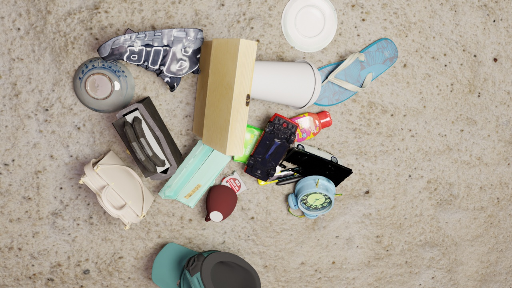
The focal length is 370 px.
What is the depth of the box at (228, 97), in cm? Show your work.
Edges: (232, 38), (216, 150)
Real span parallel to the image plane: about 26.9 cm
Span in the image = sqrt((232 - 216)^2 + (150 - 38)^2) = 113 px
Depth = focal length * real span / span in the image = 370 * 26.9 / 113 = 88.1 cm
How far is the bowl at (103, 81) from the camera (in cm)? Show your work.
Edges: (73, 85), (134, 85)
Real span parallel to the image plane: about 15.5 cm
Span in the image = 134 - 73 = 61 px
Depth = focal length * real span / span in the image = 370 * 15.5 / 61 = 94.0 cm
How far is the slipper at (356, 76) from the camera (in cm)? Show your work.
Edges: (320, 90), (397, 53)
Real span parallel to the image plane: about 23.6 cm
Span in the image = sqrt((397 - 320)^2 + (90 - 53)^2) = 85 px
Depth = focal length * real span / span in the image = 370 * 23.6 / 85 = 102.7 cm
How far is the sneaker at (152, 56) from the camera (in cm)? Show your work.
Edges: (97, 51), (200, 51)
Real span parallel to the image plane: about 25.3 cm
Span in the image = 200 - 97 = 103 px
Depth = focal length * real span / span in the image = 370 * 25.3 / 103 = 90.9 cm
